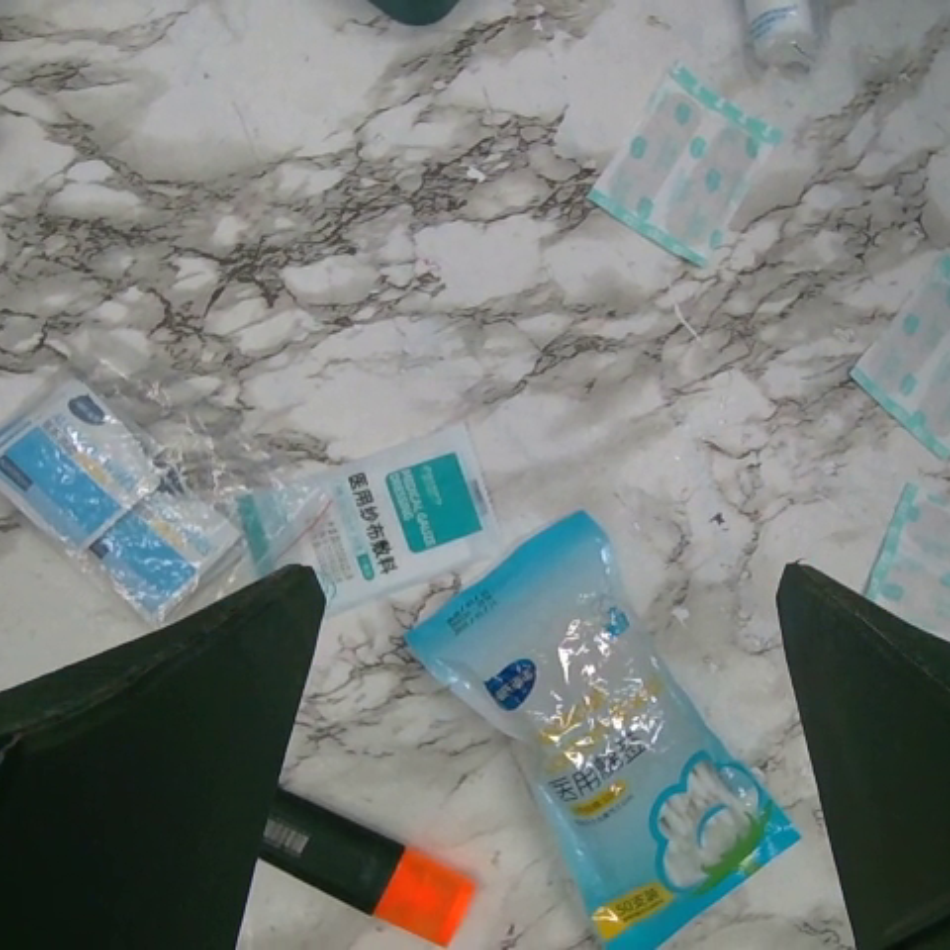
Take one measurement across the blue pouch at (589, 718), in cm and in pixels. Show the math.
Real size ≈ 16.7 cm
Edge pixels: (493, 570), (712, 905)
Size in the image = √((712 - 493)² + (905 - 570)²) = 400 px
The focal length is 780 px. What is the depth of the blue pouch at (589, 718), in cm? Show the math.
Distance from the camera = focal length × real size / size in the image = 780 × 16.7 / 400 = 32.6 cm
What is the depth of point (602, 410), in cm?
35.5
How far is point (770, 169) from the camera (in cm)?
38.9
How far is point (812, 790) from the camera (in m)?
0.348
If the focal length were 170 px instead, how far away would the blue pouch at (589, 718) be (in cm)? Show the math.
Distance from the camera = focal length × real size / size in the image = 170 × 16.7 / 400 = 7.1 cm
